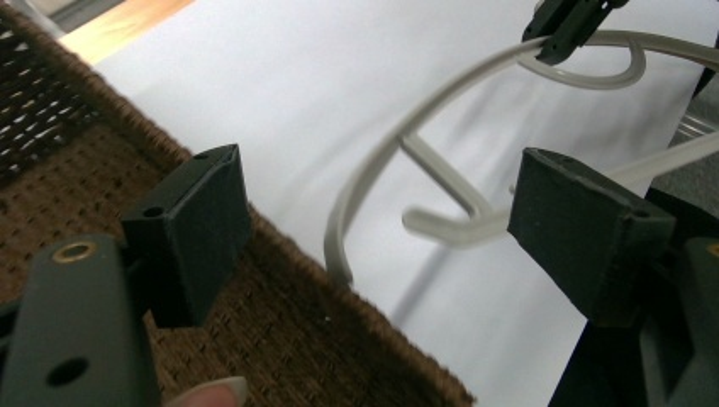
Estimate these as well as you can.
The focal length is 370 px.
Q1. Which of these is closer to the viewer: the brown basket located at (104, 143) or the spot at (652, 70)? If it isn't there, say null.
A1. the brown basket located at (104, 143)

